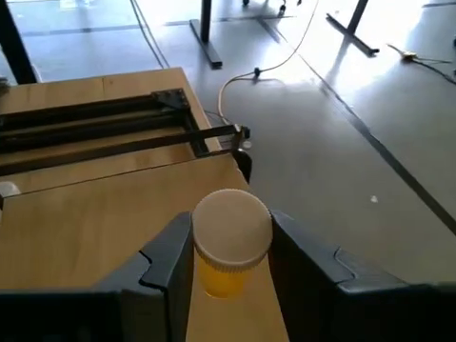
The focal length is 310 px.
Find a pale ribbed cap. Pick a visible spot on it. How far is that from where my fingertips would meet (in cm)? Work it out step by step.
Where the fingertips would meet: at (233, 223), depth ≈ 10.9 cm
Pale ribbed cap: at (229, 217), depth ≈ 9.6 cm
Forward = object depth - fingertip depth = 9.6 - 10.9 = -1.3 cm
Right of the fingertips ≈ -0.2 cm
Down from the fingertips ≈ -0.4 cm
Straight-line distance = sqrt(forward^2 + right^2 + down^2) = sqrt((-1.3)^2 + (-0.2)^2 + (-0.4)^2) = 1.4 cm
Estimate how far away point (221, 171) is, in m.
0.273
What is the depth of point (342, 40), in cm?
263.2
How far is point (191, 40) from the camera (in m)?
2.486
